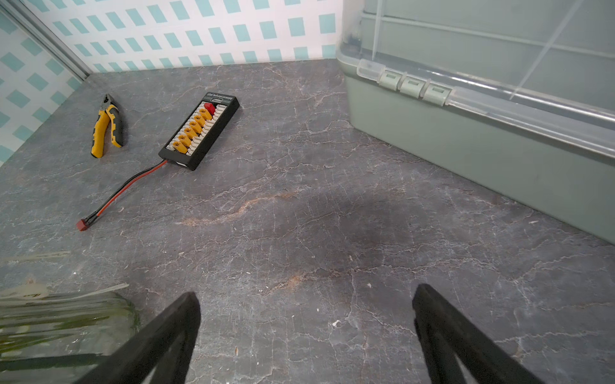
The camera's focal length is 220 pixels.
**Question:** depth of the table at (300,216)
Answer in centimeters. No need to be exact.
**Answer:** 27 centimeters

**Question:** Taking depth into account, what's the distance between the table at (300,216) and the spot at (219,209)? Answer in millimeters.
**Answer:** 116 millimeters

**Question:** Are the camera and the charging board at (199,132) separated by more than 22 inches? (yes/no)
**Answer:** No

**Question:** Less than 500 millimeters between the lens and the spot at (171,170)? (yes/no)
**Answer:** Yes

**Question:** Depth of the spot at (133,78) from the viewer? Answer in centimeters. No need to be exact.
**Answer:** 53 centimeters

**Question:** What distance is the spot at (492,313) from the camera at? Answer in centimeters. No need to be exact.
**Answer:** 19 centimeters

